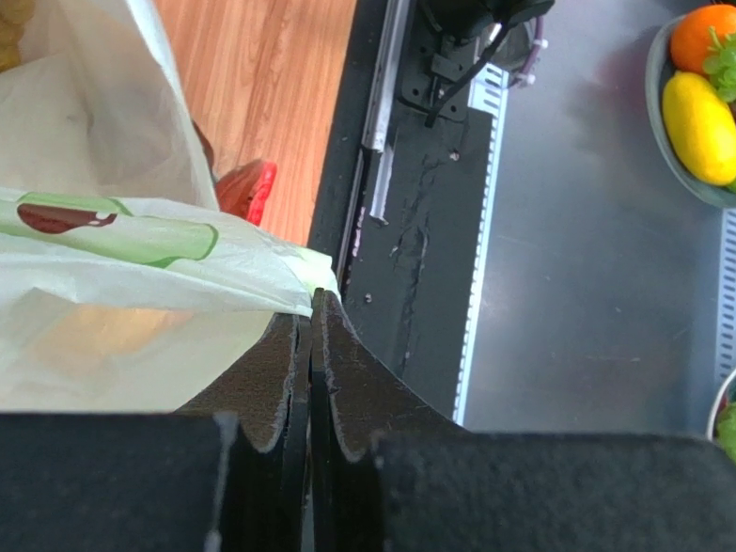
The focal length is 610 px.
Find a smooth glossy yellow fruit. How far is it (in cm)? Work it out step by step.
Position in the image: (696, 116)
Edges: (678, 72), (723, 184)
Span in pixels = sqrt((723 - 678)**2 + (184 - 72)**2) = 121 px
Actual span ~ 12.2 cm
Distance = focal length * actual span / span in pixels = 610 * 12.2 / 121 = 61.5 cm
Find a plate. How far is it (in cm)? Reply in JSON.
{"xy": [722, 198], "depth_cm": 65.2}
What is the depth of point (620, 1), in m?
0.658
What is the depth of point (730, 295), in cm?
68.2
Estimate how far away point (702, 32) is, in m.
0.609
